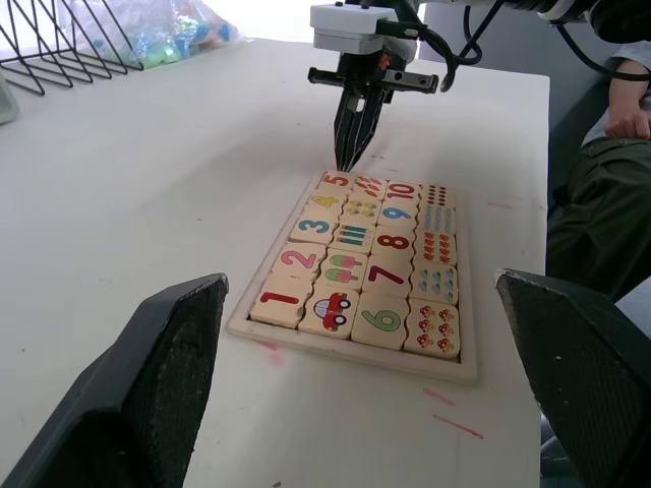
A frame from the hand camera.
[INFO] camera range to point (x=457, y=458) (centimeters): 16.6
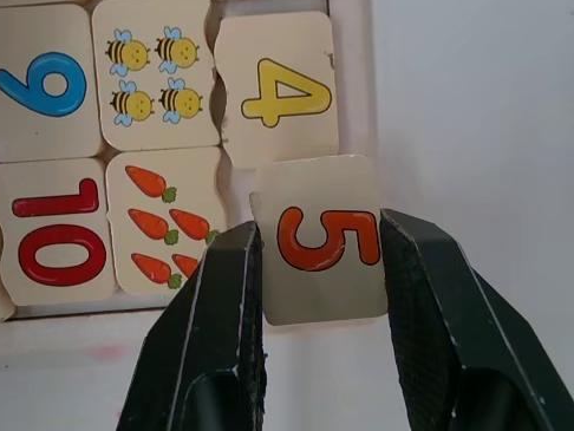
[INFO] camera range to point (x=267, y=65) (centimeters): 10.6
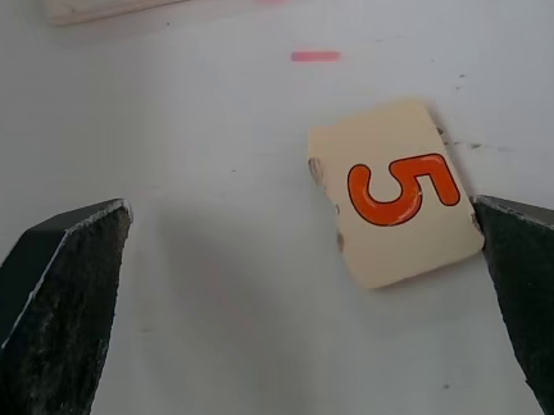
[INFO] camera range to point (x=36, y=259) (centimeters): 6.7
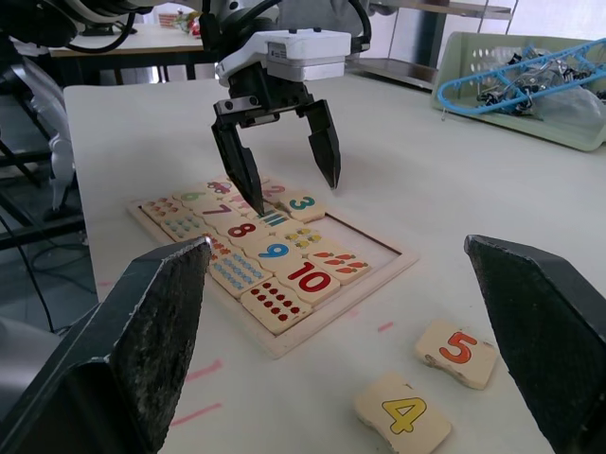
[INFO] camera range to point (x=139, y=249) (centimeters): 25.9
